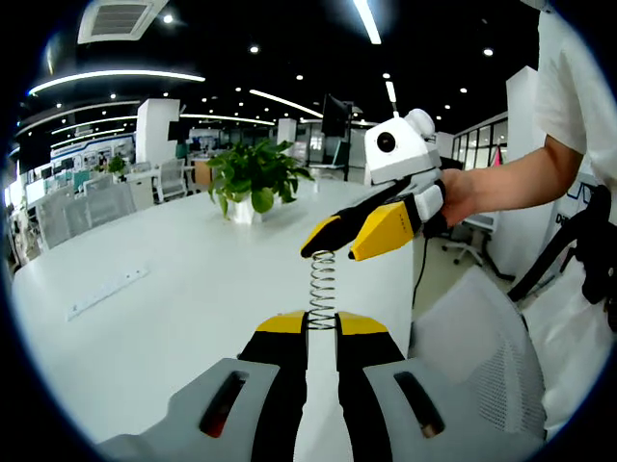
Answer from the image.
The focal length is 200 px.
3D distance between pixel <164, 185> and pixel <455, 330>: 10.8 feet.
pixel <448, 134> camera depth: 16.6 feet.
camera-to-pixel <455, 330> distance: 0.7 feet.
